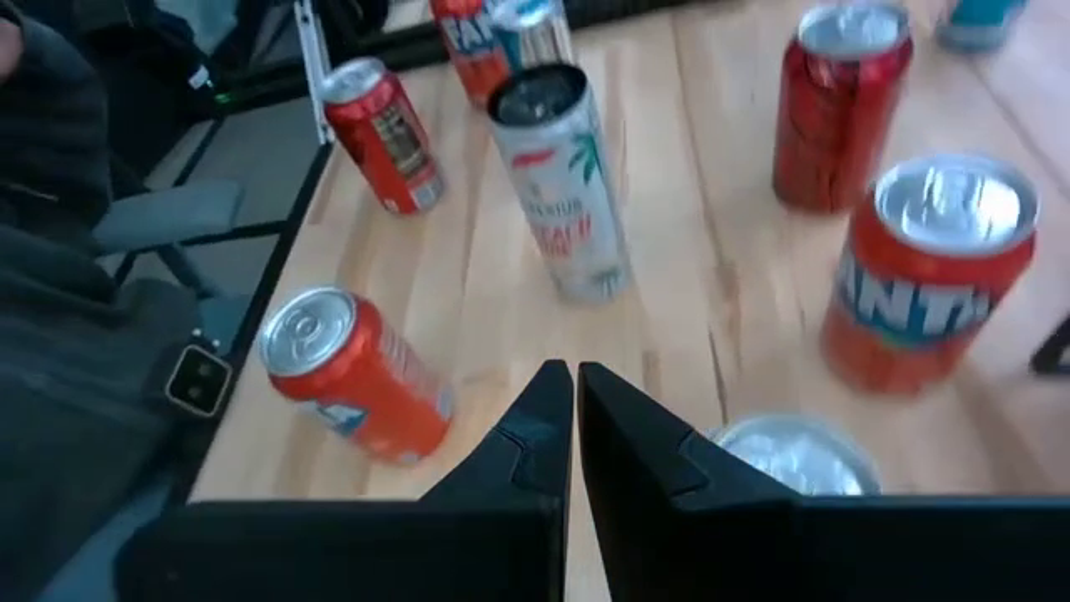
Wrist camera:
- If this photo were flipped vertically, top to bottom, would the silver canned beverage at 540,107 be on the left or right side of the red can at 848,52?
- left
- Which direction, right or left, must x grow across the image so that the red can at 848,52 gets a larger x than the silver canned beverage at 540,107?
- right
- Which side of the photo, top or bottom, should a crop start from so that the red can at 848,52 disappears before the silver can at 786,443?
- top
